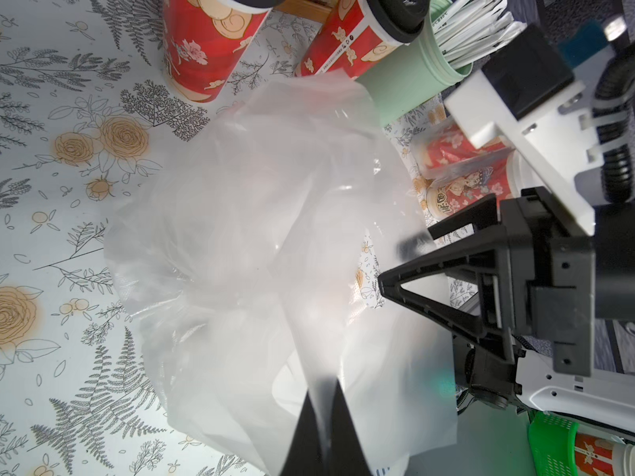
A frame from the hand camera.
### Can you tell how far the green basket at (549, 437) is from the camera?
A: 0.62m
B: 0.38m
A: 0.62m

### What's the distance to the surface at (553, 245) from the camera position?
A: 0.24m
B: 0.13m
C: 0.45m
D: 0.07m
B: 0.13m

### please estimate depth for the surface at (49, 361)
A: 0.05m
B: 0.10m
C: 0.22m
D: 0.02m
C: 0.22m

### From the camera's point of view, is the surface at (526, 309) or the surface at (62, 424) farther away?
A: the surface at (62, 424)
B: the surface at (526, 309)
A: the surface at (62, 424)

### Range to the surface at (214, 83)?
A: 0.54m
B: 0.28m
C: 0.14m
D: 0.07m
B: 0.28m

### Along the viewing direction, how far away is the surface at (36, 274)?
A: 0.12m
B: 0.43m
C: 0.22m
C: 0.22m

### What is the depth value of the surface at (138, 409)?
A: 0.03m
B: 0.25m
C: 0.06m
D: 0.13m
B: 0.25m

